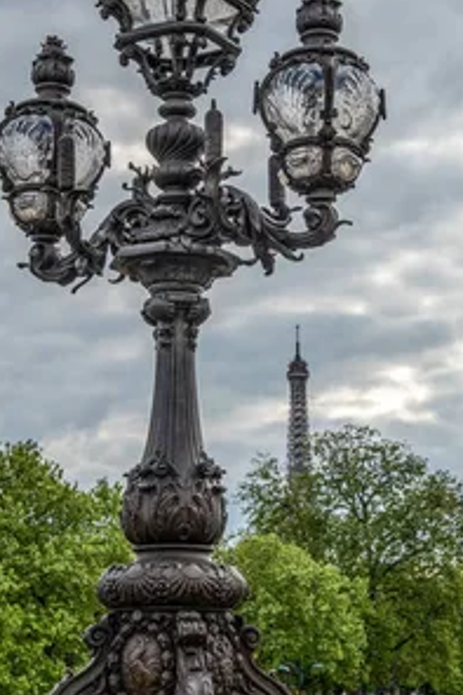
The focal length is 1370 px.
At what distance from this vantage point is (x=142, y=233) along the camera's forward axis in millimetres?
5718

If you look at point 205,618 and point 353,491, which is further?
point 353,491

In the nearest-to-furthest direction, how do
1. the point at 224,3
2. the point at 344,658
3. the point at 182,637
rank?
the point at 182,637
the point at 224,3
the point at 344,658

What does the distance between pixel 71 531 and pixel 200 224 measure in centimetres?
4094

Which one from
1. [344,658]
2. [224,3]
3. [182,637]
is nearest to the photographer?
[182,637]

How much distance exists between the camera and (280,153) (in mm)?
6081

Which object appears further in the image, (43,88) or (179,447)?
(43,88)

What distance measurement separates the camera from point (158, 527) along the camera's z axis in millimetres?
5247

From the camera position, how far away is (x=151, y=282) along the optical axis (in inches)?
225

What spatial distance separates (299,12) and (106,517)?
41793 mm

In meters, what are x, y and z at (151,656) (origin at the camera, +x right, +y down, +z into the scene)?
(-0.29, 1.12, 4.99)

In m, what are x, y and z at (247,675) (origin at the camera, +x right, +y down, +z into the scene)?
(0.06, 1.24, 5.20)

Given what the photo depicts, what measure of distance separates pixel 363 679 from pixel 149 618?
58538 millimetres

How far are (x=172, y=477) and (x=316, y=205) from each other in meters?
1.46

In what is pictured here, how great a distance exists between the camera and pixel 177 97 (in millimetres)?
6060

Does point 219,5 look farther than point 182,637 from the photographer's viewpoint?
Yes

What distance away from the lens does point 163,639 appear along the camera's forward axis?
502cm

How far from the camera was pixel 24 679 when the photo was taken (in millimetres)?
40814

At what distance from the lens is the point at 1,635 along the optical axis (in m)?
40.8

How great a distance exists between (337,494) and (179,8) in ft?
193

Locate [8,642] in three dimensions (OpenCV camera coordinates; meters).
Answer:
(-6.57, 8.68, 40.53)

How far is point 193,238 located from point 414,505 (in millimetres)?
58347

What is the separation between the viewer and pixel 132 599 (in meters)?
5.12
